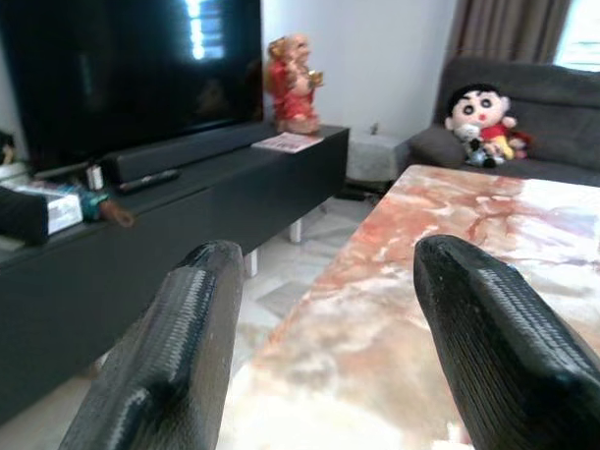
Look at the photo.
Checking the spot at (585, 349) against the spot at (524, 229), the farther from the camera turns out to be the spot at (524, 229).
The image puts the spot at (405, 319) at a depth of 35.4 centimeters.
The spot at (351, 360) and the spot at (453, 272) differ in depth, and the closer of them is the spot at (453, 272).
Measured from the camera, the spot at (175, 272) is 7.5 centimeters away.
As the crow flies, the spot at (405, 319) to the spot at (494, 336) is 30.5 centimeters.
